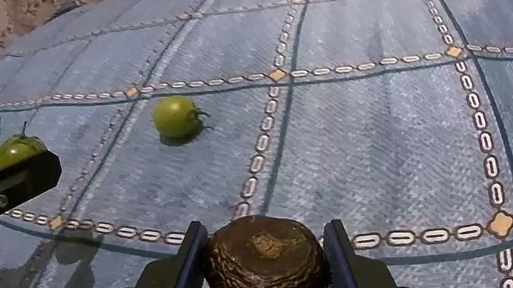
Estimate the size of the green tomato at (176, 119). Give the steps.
Actual size ≈ 2.7 cm
Endpoints: (176, 96), (176, 138)
Apparent size = 138 - 96 = 42 px
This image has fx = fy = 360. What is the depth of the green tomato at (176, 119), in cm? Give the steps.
Depth = focal length * actual size / apparent size = 360 * 2.7 / 42 = 23.1 cm
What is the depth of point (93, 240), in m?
0.183
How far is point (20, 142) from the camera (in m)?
0.142
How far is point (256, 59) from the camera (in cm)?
27.1
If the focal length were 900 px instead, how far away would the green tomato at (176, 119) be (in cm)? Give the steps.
Depth = focal length * actual size / apparent size = 900 * 2.7 / 42 = 57.9 cm
